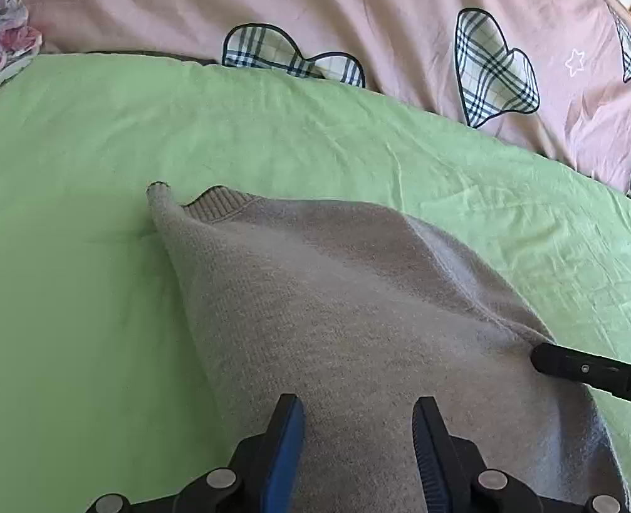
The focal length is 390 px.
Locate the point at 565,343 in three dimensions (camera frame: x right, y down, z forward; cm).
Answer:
(25.3, 8.3, 33.0)

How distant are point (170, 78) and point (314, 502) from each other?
43.0cm

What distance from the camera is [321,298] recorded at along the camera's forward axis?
0.188 m

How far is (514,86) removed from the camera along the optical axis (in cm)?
51.8

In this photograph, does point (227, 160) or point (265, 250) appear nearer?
point (265, 250)

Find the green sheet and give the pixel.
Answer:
(22,261)

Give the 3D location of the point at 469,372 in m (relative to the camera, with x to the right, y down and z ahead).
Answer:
(0.079, 0.059, 0.183)

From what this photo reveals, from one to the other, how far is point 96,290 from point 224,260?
0.287 feet

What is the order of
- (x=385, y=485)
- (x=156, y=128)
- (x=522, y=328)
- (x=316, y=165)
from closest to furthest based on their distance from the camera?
(x=385, y=485) < (x=522, y=328) < (x=156, y=128) < (x=316, y=165)

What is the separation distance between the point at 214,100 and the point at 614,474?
48.4cm

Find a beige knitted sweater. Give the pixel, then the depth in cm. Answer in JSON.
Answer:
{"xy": [336, 293], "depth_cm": 19.6}

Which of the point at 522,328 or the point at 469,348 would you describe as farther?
the point at 522,328

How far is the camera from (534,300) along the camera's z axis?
14.71 inches

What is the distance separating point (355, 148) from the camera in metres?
0.422

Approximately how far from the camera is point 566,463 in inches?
6.65

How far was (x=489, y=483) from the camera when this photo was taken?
0.067m

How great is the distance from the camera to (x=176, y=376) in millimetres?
189

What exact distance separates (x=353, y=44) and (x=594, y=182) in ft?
1.880

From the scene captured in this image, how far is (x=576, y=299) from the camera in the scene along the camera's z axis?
1.279 ft
